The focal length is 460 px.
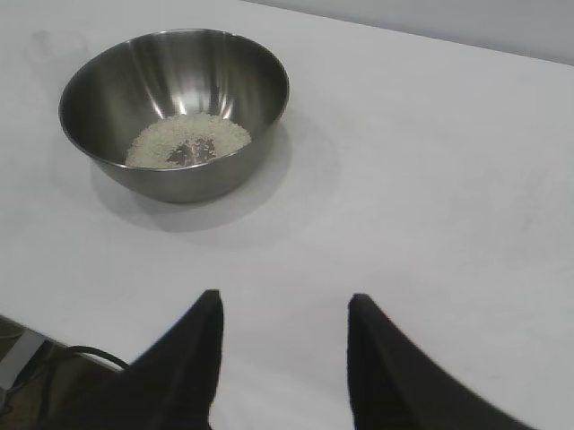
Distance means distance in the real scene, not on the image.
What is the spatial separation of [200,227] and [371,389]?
0.784ft

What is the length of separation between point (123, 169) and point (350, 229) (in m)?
0.154

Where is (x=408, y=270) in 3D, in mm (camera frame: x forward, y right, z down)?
(301, 77, 43)

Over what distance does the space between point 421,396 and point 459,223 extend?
270mm

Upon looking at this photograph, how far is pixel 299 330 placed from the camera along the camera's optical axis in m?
0.273

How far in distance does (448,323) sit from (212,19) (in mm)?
403

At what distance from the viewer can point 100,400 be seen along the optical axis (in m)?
0.071

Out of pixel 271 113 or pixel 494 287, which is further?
pixel 271 113

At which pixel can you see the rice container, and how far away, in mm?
[178, 176], 280 mm

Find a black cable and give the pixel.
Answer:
(91, 351)

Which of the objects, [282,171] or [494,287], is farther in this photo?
[282,171]

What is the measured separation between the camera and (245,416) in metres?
0.242

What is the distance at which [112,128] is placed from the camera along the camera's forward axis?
0.354 meters

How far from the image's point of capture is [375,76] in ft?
1.449

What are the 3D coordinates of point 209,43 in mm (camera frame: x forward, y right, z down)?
(380, -66, -133)

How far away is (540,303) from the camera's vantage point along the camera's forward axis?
28.7 centimetres

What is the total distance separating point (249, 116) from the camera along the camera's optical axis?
1.234 feet

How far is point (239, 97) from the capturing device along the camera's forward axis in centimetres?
38.2

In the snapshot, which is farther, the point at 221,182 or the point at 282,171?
the point at 282,171
